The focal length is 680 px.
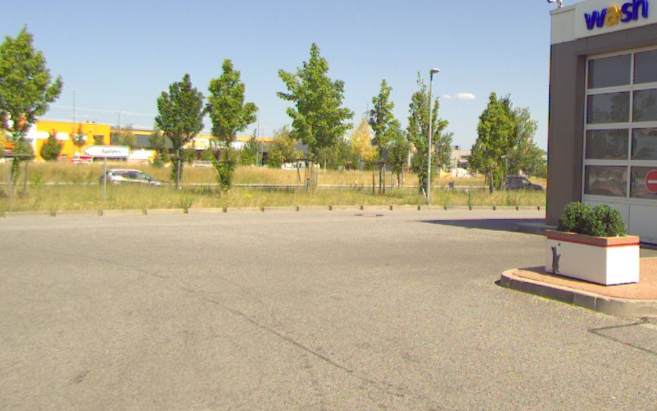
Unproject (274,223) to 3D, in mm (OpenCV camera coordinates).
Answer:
(-1123, 358, 14960)

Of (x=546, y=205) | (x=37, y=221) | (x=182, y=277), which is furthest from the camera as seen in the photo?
(x=37, y=221)

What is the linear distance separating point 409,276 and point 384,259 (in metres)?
1.32

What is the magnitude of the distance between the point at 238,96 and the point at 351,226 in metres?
14.1

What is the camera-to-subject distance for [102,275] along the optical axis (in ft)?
27.7

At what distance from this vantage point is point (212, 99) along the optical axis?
26.1 meters

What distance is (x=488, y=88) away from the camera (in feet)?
113

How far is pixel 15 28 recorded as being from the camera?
883 inches

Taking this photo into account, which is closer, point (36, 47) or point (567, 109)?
point (567, 109)

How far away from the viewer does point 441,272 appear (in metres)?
8.57

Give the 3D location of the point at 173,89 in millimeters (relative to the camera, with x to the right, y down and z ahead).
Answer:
(-7094, -5210, 32456)

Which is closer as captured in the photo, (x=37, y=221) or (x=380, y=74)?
(x=37, y=221)

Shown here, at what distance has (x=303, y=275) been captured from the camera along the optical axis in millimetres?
8468

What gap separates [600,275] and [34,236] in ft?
31.8

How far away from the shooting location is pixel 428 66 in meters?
25.9

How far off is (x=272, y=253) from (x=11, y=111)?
15.5m

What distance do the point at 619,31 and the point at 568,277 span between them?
6.76m

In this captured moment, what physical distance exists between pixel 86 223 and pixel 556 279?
1052cm

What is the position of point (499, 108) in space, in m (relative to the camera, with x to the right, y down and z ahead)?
(8.84, -4.77, 34.18)

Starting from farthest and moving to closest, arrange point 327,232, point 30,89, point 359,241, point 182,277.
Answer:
1. point 30,89
2. point 327,232
3. point 359,241
4. point 182,277

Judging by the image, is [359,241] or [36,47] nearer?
[359,241]

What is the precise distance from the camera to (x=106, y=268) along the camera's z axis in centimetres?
903

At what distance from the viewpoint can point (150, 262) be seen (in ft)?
31.2
